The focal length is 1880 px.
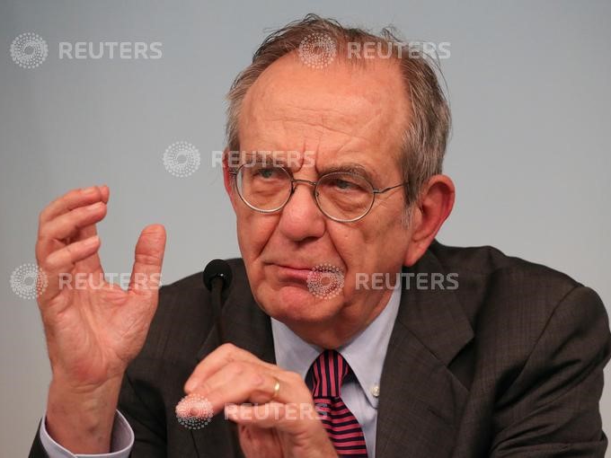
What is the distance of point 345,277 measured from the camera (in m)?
4.60

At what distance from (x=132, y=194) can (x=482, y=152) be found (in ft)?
3.78

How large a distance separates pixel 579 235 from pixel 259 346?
4.68 ft

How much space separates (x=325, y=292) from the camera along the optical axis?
4.53m

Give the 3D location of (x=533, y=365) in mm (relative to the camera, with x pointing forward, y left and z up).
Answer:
(4719, -572, -342)

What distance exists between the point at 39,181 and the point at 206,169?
567mm

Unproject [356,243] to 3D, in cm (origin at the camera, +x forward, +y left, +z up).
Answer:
(459, -12, -4)

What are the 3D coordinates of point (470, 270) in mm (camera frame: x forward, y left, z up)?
(5364, -470, -119)

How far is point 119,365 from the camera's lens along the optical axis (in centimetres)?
428

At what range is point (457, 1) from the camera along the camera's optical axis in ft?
18.6

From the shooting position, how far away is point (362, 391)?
193 inches

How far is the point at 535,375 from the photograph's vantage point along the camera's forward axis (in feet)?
15.5

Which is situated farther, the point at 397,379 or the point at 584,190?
the point at 584,190

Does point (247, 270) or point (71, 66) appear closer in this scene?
point (247, 270)

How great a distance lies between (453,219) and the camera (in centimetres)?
600

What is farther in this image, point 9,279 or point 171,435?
point 9,279

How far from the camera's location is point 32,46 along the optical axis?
5582 mm

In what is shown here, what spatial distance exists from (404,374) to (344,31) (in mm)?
929

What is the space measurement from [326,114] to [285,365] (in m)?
0.80

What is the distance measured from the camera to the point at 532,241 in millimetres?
5996

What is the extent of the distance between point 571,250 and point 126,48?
1.63m
